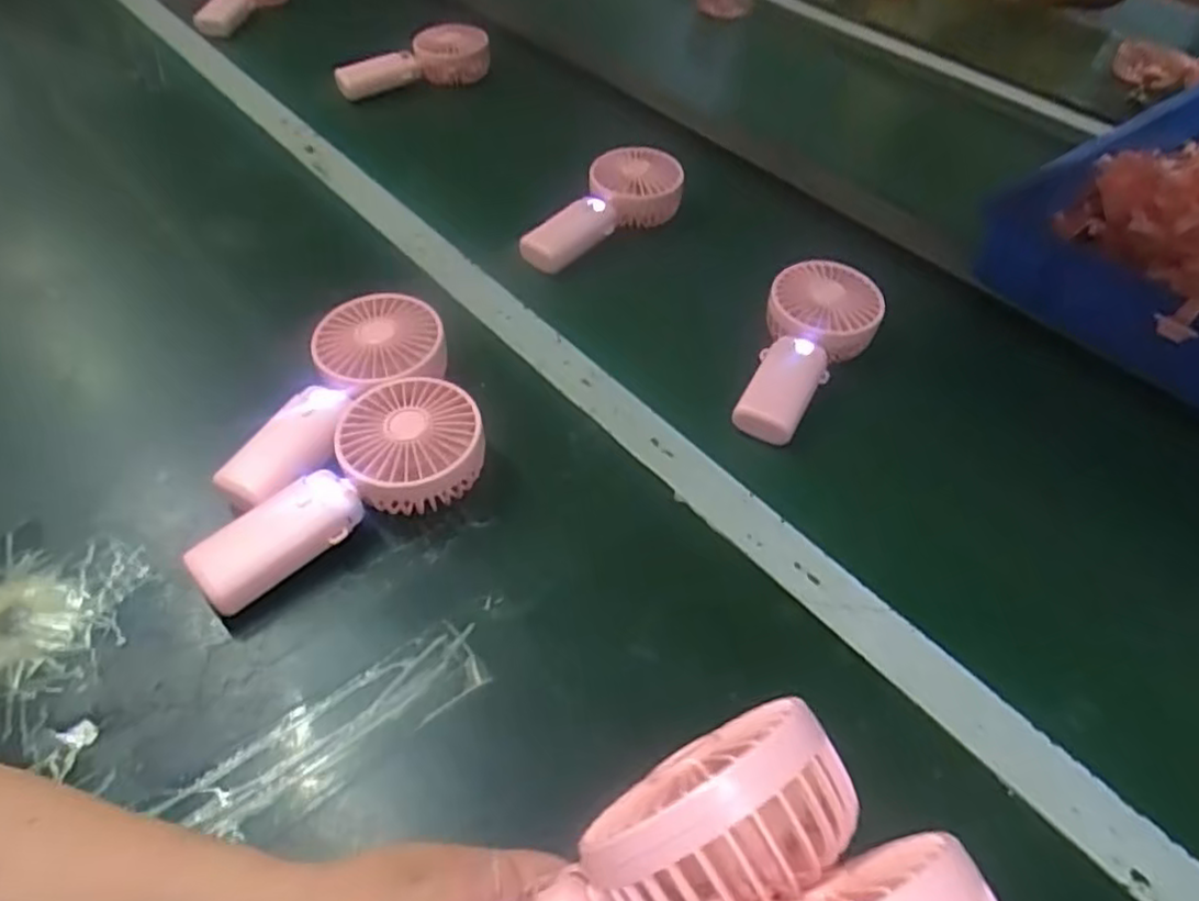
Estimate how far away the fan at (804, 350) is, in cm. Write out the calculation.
Opposite edges: (840, 262), (779, 445)
Real size: about 14.7 cm
Apparent size = sqrt((840 - 779)^2 + (445 - 262)^2) = 193 px
Focal length: about 750 px
Depth = focal length * real size / apparent size = 750 * 14.7 / 193 = 57.1 cm
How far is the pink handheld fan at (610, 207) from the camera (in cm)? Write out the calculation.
Opposite edges: (519, 244), (683, 168)
Real size: about 17.0 cm
Apparent size = sqrt((683 - 519)^2 + (244 - 168)^2) = 181 px
Depth = focal length * real size / apparent size = 750 * 17.0 / 181 = 70.4 cm
